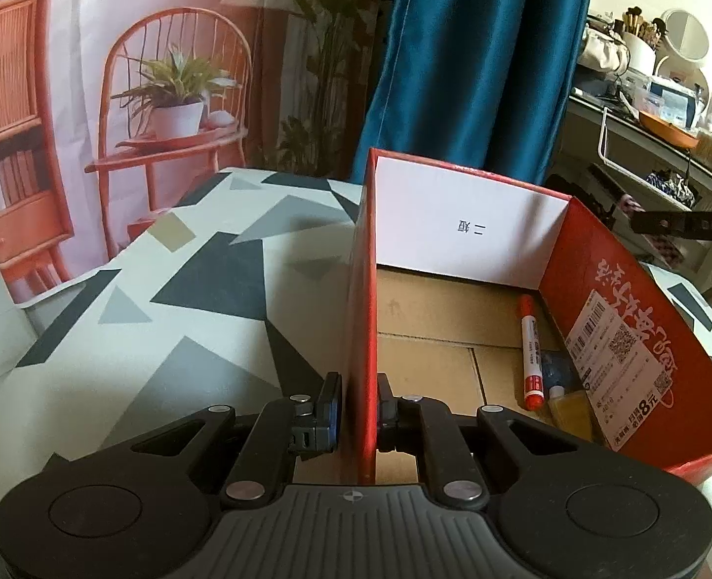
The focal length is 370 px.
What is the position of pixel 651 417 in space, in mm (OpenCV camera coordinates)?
(211, 90, 187)

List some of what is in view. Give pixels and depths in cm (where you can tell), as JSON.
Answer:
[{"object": "table", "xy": [188, 281], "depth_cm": 33.1}, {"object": "red-and-white marker", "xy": [530, 351], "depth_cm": 29.6}, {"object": "red cardboard box", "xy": [608, 315], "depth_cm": 26.6}, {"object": "blue curtain", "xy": [470, 59], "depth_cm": 44.4}, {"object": "small yellow bottle", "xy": [571, 410], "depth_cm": 25.8}, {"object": "cluttered shelf", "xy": [657, 123]}]

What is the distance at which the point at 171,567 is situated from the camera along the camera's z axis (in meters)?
0.037

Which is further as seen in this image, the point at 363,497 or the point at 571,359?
the point at 571,359

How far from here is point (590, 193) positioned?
3.636ft

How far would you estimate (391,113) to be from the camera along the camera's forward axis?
20.63 inches

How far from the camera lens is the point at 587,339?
0.288 m

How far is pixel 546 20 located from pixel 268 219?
55.0 centimetres

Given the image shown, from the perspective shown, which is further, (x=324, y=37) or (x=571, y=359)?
(x=324, y=37)

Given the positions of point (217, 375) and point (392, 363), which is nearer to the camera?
point (217, 375)

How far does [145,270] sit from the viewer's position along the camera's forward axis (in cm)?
33.3

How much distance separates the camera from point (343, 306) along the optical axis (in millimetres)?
339

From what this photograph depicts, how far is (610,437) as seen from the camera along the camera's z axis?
225mm

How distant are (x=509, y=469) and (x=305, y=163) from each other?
4.023ft

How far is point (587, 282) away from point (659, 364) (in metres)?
0.124

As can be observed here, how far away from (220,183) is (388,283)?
0.332 m

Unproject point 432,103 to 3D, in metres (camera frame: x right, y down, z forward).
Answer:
(0.118, -0.286, 0.508)

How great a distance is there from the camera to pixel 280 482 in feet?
0.204
